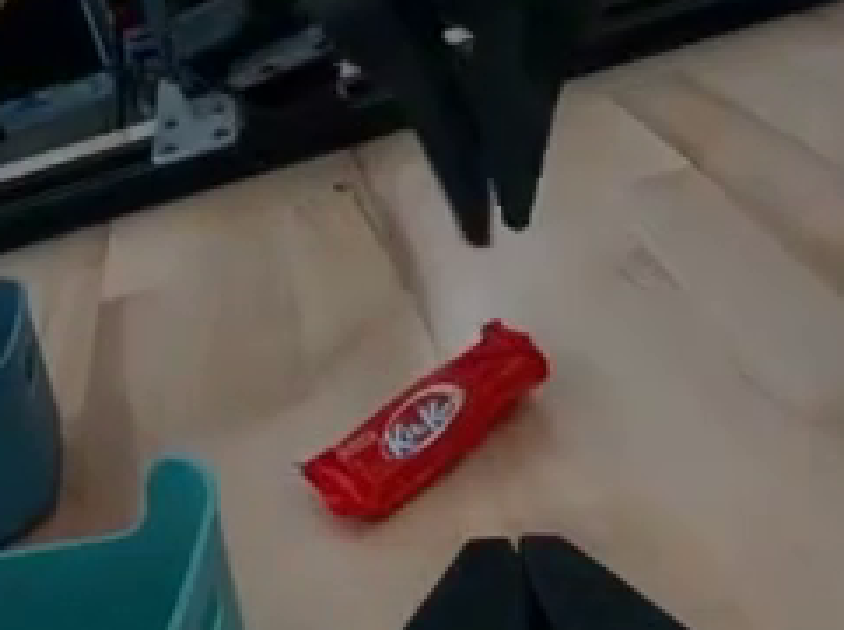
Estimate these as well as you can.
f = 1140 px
How broad is the red candy at column 432, row 425 (metres)? A rough figure will do.
0.03
What's the camera depth reading for the teal bin at column 19, row 628 (metres)? A rough figure will do.
0.31
